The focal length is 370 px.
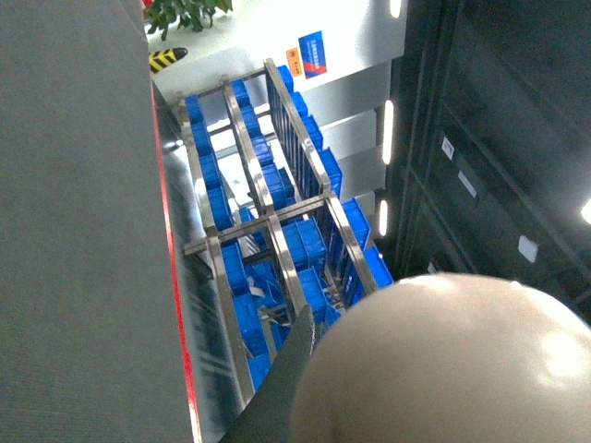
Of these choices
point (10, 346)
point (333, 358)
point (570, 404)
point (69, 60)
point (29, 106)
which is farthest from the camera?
point (69, 60)

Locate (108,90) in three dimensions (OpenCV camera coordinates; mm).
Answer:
(-375, -271, 698)

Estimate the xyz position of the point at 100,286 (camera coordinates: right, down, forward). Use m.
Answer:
(-0.249, 0.066, 0.447)

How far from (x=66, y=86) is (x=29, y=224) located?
0.938 feet

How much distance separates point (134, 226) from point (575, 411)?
0.642 meters

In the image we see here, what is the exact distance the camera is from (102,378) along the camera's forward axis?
392 millimetres

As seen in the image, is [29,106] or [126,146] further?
[126,146]

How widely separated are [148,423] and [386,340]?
47.6cm

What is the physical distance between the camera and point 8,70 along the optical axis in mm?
415

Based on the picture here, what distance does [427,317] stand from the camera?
8.2cm

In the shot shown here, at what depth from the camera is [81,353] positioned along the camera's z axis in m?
0.372

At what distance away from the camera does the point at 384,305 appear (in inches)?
3.52

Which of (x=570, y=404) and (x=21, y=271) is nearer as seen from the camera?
(x=570, y=404)

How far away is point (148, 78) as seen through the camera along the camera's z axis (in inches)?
39.80

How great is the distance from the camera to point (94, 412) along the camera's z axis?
1.188ft

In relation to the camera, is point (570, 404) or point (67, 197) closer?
point (570, 404)

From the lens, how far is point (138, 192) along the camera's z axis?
2.224 ft

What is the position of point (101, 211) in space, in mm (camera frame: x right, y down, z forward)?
(-286, -29, 514)

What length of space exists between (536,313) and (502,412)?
24mm

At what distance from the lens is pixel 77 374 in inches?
13.96

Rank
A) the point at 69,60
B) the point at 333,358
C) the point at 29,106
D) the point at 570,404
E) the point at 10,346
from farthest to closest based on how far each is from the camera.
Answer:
the point at 69,60 → the point at 29,106 → the point at 10,346 → the point at 333,358 → the point at 570,404

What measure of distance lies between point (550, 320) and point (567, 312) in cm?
1.0

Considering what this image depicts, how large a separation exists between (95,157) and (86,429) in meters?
0.385
